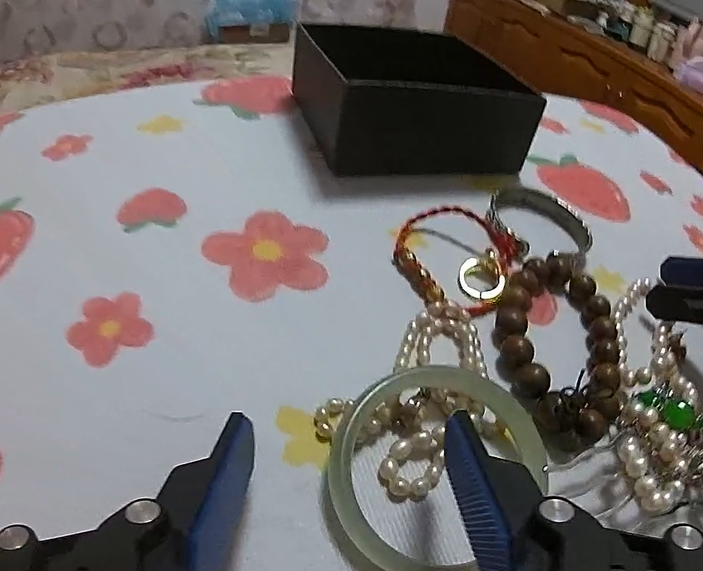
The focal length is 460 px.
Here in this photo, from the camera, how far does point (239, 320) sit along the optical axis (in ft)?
0.563

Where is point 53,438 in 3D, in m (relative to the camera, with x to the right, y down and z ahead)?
(-0.100, 0.050, 0.125)

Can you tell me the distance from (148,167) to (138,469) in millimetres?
176

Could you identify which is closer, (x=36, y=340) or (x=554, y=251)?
(x=36, y=340)

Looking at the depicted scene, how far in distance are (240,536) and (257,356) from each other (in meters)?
0.065

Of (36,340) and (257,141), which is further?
(257,141)

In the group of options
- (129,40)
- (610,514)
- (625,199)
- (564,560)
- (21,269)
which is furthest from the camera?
(129,40)

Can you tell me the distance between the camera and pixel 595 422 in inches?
5.69

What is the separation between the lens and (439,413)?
0.150m

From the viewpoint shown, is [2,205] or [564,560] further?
[2,205]

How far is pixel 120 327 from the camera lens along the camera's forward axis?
0.161m

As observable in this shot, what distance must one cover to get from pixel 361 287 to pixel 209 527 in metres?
0.128

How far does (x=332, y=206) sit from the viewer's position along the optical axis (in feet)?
0.756

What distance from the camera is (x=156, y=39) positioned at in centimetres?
170.9

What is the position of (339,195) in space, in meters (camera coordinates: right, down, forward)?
(-0.006, -0.047, 0.237)

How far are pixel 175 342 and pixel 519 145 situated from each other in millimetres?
225

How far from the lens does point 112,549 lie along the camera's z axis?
0.202 ft

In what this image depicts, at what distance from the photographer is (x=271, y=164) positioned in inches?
9.93

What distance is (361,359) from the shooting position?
0.167 m

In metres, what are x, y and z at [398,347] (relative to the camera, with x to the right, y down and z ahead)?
(0.018, 0.024, 0.173)

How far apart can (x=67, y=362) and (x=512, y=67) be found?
78.88 inches

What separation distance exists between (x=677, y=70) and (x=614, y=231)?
1.410 metres

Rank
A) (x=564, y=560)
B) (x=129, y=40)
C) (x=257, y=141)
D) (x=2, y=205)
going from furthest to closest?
(x=129, y=40) → (x=257, y=141) → (x=2, y=205) → (x=564, y=560)
